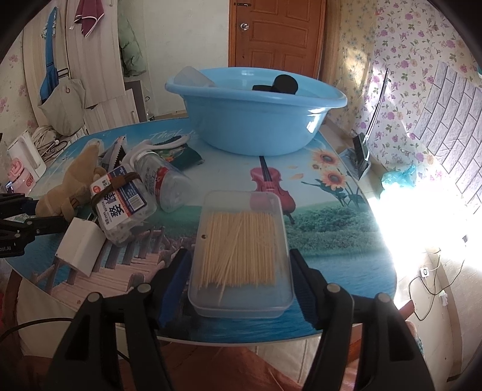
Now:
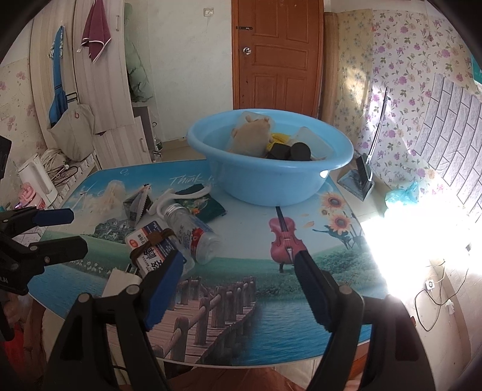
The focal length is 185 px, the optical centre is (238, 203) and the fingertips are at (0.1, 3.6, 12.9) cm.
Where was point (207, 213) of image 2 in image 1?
[181, 161]
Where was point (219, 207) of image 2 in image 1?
[196, 156]
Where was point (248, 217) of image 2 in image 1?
[228, 166]
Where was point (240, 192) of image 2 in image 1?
[220, 139]
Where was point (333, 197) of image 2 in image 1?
[326, 154]
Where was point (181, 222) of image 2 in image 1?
[148, 164]
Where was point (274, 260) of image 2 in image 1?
[254, 210]
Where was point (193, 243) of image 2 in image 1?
[157, 185]
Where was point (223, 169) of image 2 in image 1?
[203, 119]
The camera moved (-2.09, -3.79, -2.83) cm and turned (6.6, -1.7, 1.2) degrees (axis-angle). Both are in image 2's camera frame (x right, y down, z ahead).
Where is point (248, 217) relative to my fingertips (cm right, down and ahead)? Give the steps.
Match in image 1: (228, 166)
Lens distortion: small
Without the rotation = (228, 166) rotated by (-6.6, 1.7, -1.2) degrees = (233, 188)
Disparity in y = 188 − 217 = -29 px
Pixels from centre = 188 − 203 = -15 px
Depth = (focal length × move down − pixels from centre × move ahead) / disparity = (185 × (-3.79) − (-15) × (-2.83)) / (-29) = (-701.15 − 42.45) / (-29) = -743.6 / (-29) = 25.6 cm
Right of the camera = (x − centre x) × depth / focal length = (248 − 238) × 25.6 / 185 = 1.4 cm
Down from the camera = (y − centre y) × depth / focal length = (217 − 203) × 25.6 / 185 = 1.9 cm
From the fingertips = (right, down, depth) − fingertips = (1.4, 1.9, 25.6) − (0.1, 3.6, 12.9) = (1.3, -1.7, 12.7) cm
Is that point where the fingertips would close? no
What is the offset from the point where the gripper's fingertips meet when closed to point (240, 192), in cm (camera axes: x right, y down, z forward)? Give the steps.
Match in image 1: (220, 139)
Lens distortion: too large to triangulate
Depth by eye ≈ 25.0 cm
Right of the camera = (x − centre x) × depth / focal length = (240 − 238) × 25.0 / 185 = 0.3 cm
Down from the camera = (y − centre y) × depth / focal length = (192 − 203) × 25.0 / 185 = -1.5 cm
From the fingertips = (right, down, depth) − fingertips = (0.3, -1.5, 25.0) − (0.1, 3.6, 12.9) = (0.2, -5.1, 12.1) cm
Is that point where the fingertips would close? no
